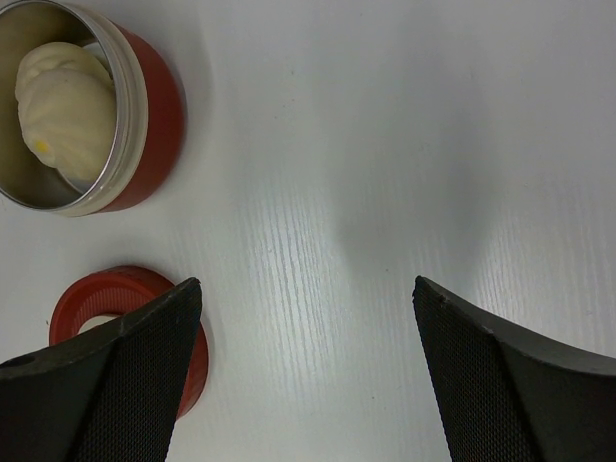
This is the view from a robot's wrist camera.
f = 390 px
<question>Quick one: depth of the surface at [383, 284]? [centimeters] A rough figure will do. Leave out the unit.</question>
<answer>22</answer>
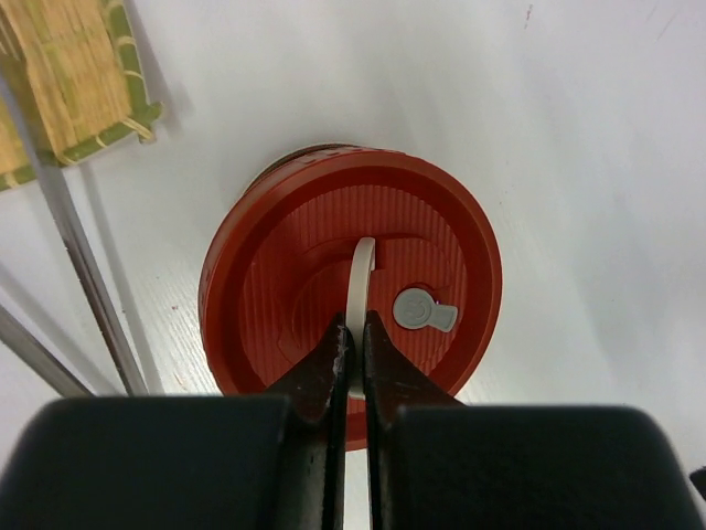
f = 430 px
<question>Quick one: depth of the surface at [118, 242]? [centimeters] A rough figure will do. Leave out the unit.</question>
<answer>25</answer>
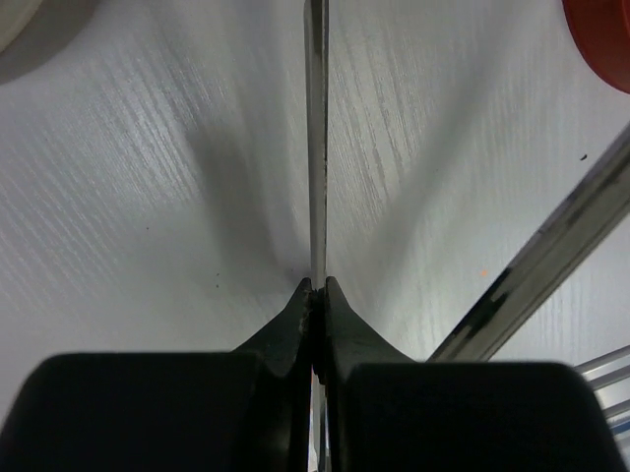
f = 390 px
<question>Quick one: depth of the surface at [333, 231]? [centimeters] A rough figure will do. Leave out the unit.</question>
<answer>14</answer>
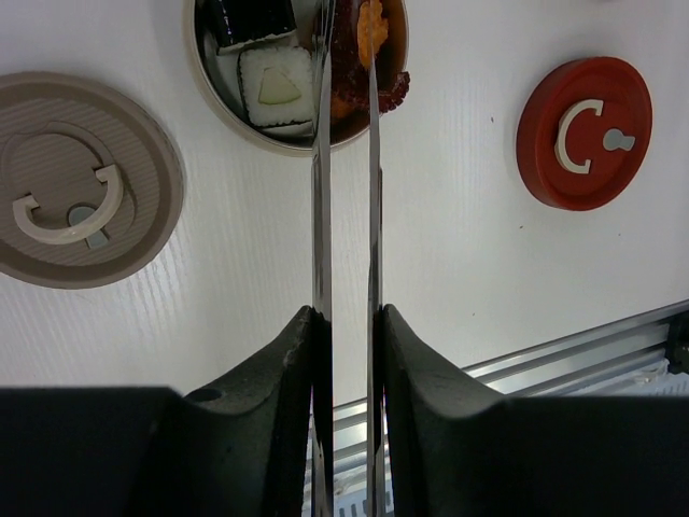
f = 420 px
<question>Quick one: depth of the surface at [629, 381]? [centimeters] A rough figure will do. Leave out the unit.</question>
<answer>45</answer>
